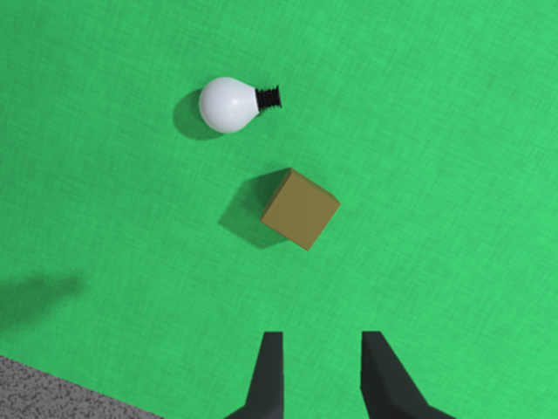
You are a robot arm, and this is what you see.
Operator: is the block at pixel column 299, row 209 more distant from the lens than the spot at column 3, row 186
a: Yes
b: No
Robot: b: No
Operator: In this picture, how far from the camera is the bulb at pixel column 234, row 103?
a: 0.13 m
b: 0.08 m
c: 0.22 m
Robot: c: 0.22 m
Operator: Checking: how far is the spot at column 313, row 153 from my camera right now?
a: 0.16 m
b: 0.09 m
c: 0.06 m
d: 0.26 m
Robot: d: 0.26 m
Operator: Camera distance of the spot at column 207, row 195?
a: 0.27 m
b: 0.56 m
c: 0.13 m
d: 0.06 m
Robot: a: 0.27 m
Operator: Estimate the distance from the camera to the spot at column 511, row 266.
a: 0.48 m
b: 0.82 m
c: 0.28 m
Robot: c: 0.28 m
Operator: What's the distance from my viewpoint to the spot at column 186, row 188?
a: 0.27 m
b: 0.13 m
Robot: a: 0.27 m
